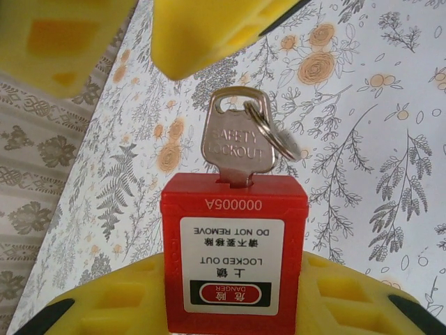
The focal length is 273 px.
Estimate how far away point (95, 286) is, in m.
0.071
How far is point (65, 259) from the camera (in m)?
0.464
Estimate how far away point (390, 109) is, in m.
0.236
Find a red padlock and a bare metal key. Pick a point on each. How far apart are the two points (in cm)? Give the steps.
Red padlock: at (233, 252), depth ~ 7.0 cm
Bare metal key: at (237, 143), depth ~ 7.0 cm
Difference across the image ~ 2.8 cm
Depth difference = 7.0 - 7.0 = 0.0 cm
Total distance = sqrt(difference across the image**2 + depth difference**2) = sqrt(2.8**2 + 0.0**2) = 2.8 cm
